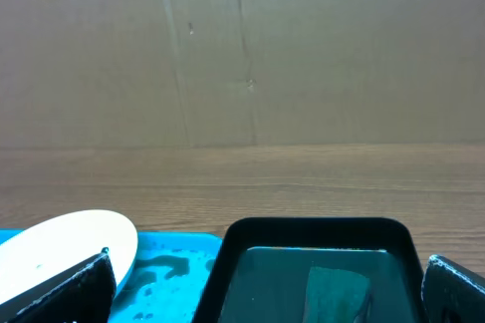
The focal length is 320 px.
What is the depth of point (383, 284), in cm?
30.6
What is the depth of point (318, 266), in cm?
33.7
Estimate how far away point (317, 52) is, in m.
0.557
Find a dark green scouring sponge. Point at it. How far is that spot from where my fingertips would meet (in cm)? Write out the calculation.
Where the fingertips would meet: pixel (266, 272), depth ≈ 9.5 cm
Dark green scouring sponge: pixel (337, 292), depth ≈ 27.4 cm
Forward = object depth - fingertip depth = 27.4 - 9.5 = 17.9 cm
Right of the fingertips ≈ 6.0 cm
Down from the fingertips ≈ 8.4 cm
Distance = √(forward² + right² + down²) = √(17.9² + 6.0² + 8.4²) = 20.7 cm
